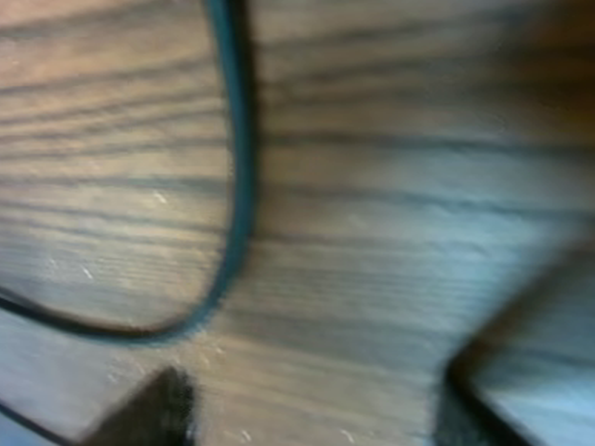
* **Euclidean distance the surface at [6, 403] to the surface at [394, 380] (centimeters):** 24.9
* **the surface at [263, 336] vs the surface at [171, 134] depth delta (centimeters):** 2.8
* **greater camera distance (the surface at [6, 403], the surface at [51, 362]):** surface at [6, 403]
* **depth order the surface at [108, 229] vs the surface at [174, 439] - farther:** surface at [108, 229]
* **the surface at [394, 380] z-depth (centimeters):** 10.3
